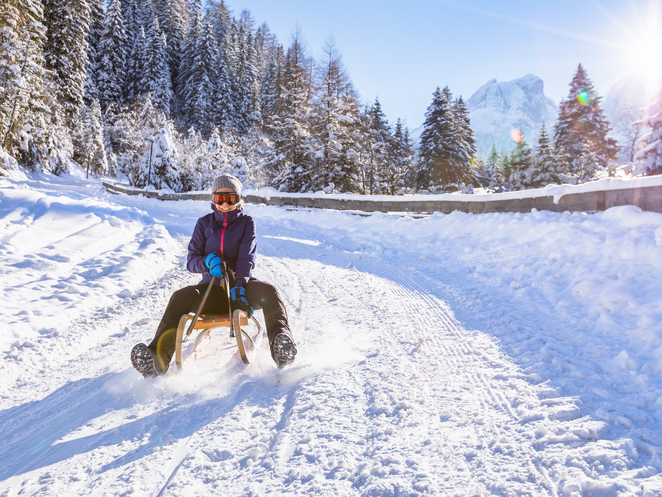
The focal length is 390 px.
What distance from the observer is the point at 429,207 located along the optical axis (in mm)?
11562

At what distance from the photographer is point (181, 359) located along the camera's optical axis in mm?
3072

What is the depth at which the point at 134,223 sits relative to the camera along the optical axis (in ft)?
32.2

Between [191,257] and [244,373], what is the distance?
1162 mm

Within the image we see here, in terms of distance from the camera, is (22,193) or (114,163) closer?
(22,193)

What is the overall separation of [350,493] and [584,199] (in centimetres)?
702

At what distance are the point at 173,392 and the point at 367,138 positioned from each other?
22750 mm

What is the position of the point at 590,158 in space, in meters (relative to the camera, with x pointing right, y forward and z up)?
(21.17, 31.58, 7.33)

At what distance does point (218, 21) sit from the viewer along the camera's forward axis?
237 feet

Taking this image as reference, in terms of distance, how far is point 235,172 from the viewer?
37.3 m

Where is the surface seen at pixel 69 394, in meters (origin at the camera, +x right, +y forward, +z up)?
(-1.91, 2.83, -1.06)

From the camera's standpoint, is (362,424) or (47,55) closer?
(362,424)

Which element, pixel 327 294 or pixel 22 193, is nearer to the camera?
pixel 327 294

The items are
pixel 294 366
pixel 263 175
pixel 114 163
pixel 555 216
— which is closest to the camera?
pixel 294 366

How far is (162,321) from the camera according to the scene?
10.4 feet

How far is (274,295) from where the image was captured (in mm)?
3340

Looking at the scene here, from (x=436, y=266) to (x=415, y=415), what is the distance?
461cm

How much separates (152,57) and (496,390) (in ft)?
204

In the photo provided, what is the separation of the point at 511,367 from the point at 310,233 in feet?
28.6

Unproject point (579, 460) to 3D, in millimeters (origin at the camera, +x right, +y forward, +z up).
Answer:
(1257, 1962, -1073)

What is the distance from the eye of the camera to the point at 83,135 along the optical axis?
4112cm

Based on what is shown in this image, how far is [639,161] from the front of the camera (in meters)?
18.8

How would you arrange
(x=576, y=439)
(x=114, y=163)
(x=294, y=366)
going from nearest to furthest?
(x=576, y=439) → (x=294, y=366) → (x=114, y=163)
